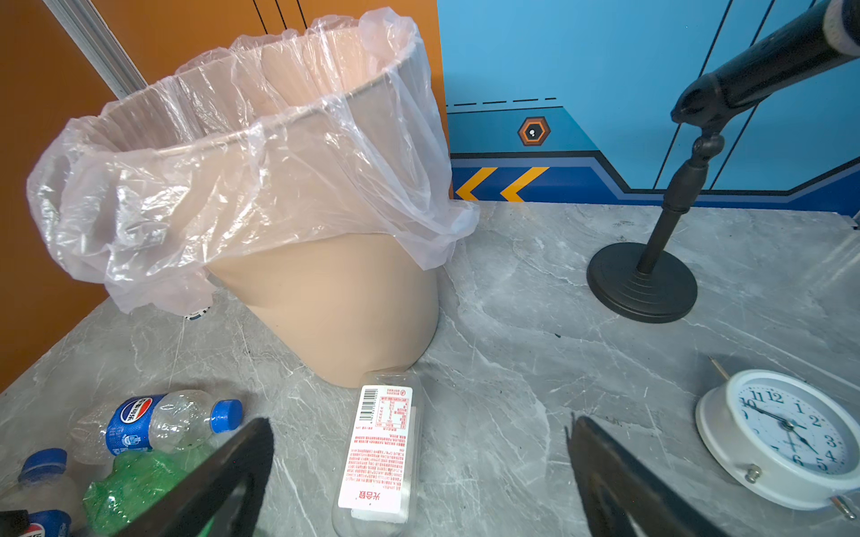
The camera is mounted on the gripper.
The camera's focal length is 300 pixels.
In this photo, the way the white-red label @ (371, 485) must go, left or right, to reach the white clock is right.
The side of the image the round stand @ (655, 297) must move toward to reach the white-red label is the left.
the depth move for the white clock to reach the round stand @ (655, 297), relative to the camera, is farther
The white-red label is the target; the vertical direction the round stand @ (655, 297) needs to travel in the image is down.
